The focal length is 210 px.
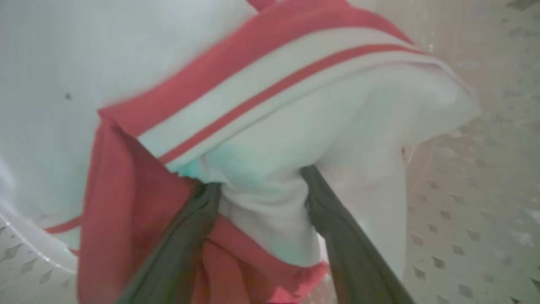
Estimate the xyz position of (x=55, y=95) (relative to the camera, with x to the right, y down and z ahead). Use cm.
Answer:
(-10.6, -2.6, 9.9)

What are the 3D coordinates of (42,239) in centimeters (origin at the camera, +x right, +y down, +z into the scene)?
(-13.9, 5.7, 11.9)

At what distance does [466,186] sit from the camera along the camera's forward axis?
0.186 metres

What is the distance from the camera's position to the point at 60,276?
12.6 centimetres

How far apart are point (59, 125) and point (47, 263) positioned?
0.306ft

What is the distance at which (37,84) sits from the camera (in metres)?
0.094

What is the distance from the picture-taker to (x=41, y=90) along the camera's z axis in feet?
0.315

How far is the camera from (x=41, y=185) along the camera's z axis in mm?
104

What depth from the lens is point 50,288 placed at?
119mm

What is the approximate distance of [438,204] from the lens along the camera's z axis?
18.9 centimetres

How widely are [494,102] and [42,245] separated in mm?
334

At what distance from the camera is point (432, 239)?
204 millimetres

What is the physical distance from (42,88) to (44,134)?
24 mm
